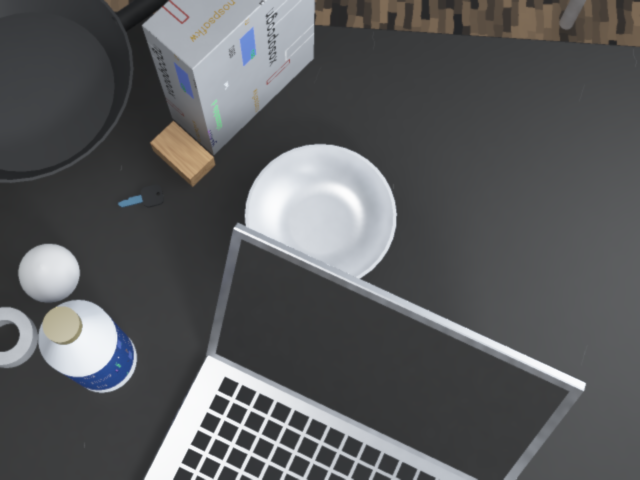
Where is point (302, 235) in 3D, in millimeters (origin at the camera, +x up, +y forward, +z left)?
(5, 1007, 18)

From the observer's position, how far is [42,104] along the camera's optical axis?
1.044 meters

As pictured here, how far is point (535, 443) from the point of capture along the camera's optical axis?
85.5cm

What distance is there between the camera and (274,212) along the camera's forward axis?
100.9 centimetres

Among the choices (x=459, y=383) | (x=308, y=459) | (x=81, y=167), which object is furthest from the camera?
(x=81, y=167)

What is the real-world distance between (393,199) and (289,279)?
0.195 metres

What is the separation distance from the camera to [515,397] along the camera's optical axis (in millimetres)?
824

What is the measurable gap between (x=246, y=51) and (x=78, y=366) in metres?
0.321

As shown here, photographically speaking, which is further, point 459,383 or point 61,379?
point 61,379

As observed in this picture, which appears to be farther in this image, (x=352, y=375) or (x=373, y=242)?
(x=373, y=242)

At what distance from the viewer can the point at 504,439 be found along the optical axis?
34.16 inches

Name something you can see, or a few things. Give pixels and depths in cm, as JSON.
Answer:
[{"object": "block", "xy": [183, 153], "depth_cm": 101.0}, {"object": "ball", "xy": [49, 273], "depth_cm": 93.8}]

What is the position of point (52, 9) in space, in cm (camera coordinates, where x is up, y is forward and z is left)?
(25.1, 107.0, 29.2)

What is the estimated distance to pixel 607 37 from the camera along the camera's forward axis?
201.0cm

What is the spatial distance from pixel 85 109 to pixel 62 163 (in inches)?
2.76

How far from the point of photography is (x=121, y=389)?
964mm

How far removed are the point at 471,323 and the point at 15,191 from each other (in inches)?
19.26

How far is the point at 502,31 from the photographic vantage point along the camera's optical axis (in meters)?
2.011
